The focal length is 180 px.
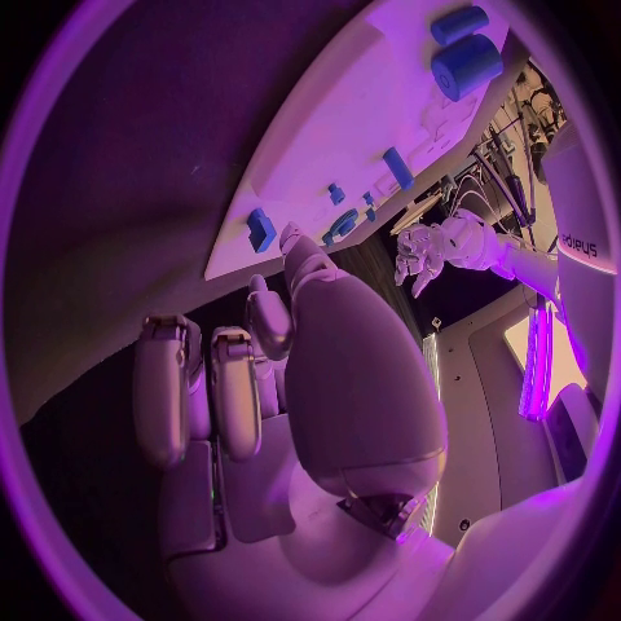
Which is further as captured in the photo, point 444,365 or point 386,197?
point 444,365

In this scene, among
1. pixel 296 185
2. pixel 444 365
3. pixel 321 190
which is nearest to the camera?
pixel 296 185

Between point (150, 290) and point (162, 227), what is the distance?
0.229 ft

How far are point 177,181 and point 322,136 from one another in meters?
0.08

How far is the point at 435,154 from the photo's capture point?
0.22 metres

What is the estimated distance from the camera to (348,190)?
7.34 inches

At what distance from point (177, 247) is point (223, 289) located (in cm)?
14.5

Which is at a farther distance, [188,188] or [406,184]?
[406,184]

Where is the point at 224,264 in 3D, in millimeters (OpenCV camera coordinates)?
(-90, -41, 179)

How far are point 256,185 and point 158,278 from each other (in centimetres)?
11.0

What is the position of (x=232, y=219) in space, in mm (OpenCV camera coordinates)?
(-58, -58, 124)

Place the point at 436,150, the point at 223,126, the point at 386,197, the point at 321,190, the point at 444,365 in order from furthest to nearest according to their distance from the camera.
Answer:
the point at 444,365, the point at 386,197, the point at 436,150, the point at 321,190, the point at 223,126

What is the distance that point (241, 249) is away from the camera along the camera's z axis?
17.7 cm

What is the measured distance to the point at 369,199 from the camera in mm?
253

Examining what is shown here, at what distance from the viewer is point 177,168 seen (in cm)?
6.4

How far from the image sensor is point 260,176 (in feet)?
0.31

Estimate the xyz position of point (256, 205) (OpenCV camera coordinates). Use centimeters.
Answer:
(-4.0, -6.9, 12.8)

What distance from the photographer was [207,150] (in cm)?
6.7

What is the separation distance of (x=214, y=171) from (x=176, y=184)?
0.075ft

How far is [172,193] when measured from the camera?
73mm

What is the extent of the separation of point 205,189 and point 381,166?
0.19m

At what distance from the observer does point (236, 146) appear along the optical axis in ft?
0.25

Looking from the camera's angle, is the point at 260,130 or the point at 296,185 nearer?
the point at 260,130
